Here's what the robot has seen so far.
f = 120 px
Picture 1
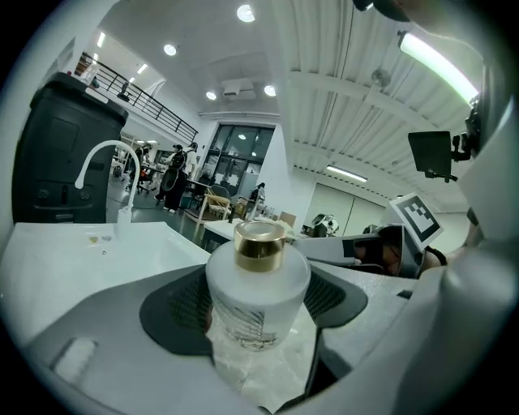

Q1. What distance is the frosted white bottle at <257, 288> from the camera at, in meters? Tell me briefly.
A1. Approximately 0.06 m.

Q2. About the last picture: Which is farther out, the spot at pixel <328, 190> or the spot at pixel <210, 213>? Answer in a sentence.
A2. The more distant is the spot at pixel <328, 190>.

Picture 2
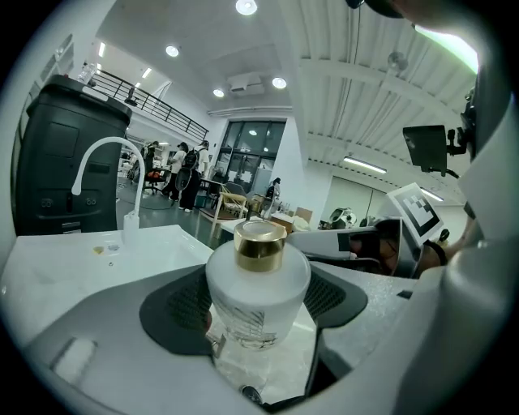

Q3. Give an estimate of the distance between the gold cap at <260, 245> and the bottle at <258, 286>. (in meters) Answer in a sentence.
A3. I'd say 0.02 m.

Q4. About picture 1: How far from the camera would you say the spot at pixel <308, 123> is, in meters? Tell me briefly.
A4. Roughly 2.10 m.

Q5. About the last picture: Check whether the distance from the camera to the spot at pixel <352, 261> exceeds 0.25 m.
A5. Nope.

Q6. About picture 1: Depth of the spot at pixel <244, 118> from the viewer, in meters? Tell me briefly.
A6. 5.22 m or so.

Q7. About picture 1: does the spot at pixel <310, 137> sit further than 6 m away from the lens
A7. Nope.

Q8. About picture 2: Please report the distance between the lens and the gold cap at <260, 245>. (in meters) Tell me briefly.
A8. Around 0.06 m.

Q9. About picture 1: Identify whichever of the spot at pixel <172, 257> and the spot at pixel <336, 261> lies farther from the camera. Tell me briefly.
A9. Probably the spot at pixel <172, 257>.

